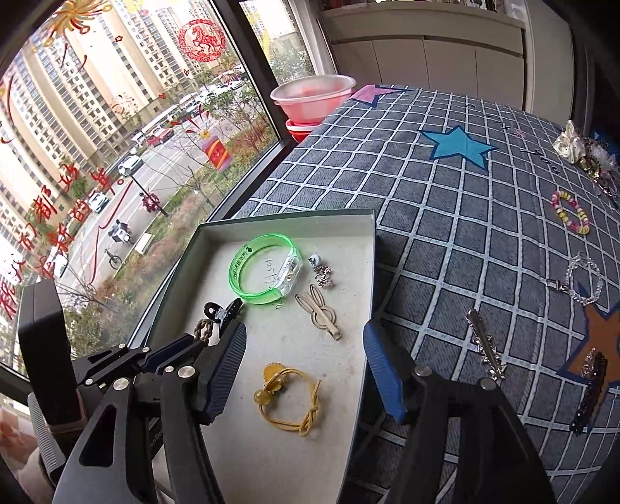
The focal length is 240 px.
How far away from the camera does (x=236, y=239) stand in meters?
0.279

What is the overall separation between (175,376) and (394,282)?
17.9cm

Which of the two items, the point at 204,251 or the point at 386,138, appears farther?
the point at 386,138

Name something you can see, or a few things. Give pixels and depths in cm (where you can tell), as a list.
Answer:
- checked cloth [445, 232]: 20.3 cm
- yellow hair tie [286, 399]
- silver barrette [486, 344]: 13.5 cm
- clear bead bracelet [584, 282]
- dark glitter clip [591, 387]
- coloured bead bracelet [572, 213]

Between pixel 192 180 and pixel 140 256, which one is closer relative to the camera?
pixel 140 256

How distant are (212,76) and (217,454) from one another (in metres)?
1.203

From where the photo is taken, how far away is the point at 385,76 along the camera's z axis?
100.4 cm

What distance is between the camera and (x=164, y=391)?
6.2cm

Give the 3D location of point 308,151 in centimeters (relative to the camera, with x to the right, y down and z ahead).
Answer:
(0.7, -18.4, 35.4)

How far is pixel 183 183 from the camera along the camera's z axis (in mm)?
842

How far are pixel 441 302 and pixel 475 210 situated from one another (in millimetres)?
119

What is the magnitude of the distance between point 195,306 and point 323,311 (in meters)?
0.147

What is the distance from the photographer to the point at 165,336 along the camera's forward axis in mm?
220

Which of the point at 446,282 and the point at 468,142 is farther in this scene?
the point at 468,142

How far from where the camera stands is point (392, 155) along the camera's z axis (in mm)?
291

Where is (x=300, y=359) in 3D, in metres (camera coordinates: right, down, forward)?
(-0.003, 0.076, 0.181)

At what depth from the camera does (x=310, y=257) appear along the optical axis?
22.4cm

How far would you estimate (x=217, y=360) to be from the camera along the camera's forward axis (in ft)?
0.276
